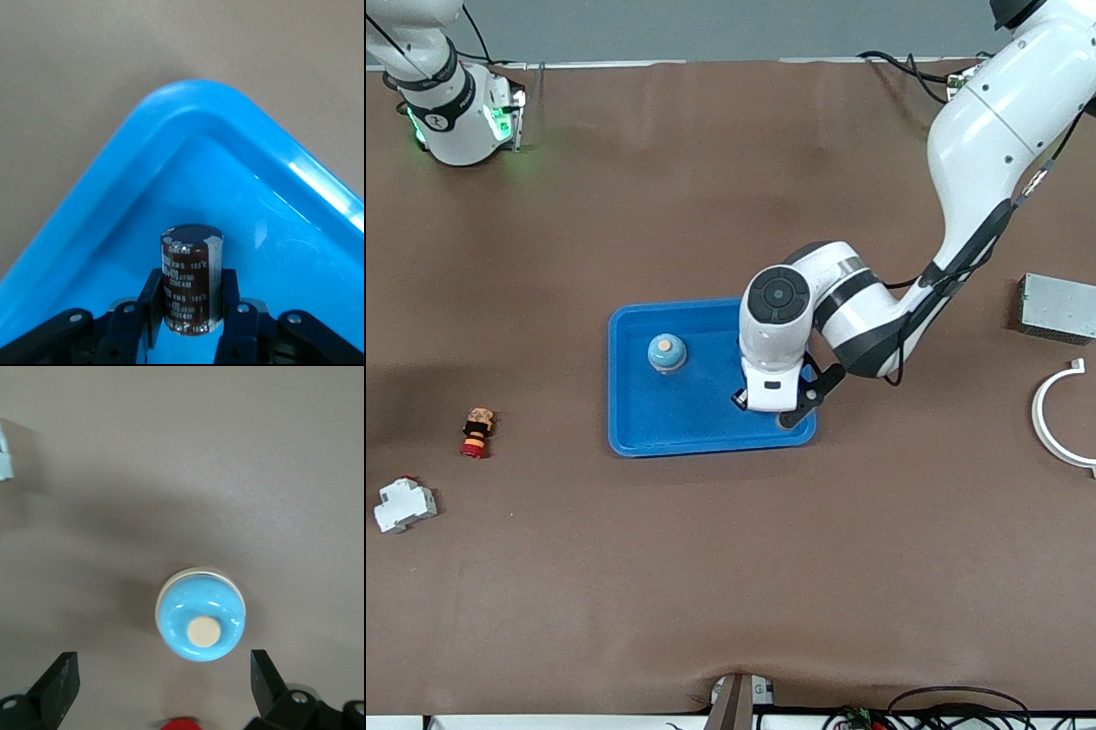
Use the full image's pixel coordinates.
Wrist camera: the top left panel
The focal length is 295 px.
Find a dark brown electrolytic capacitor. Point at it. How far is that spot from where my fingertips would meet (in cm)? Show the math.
Where the fingertips would meet: at (193, 296), depth ~ 16.4 cm
Dark brown electrolytic capacitor: at (190, 257), depth ~ 13.0 cm
Forward = object depth - fingertip depth = 13.0 - 16.4 = -3.4 cm
Right of the fingertips ~ 0.1 cm
Down from the fingertips ~ -3.0 cm
Straight-line distance = sqrt(forward**2 + right**2 + down**2) = sqrt((-3.4)**2 + 0.1**2 + (-3.0)**2) = 4.5 cm
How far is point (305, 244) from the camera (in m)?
0.165
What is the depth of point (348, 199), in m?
0.135
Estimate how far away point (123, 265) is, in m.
0.165
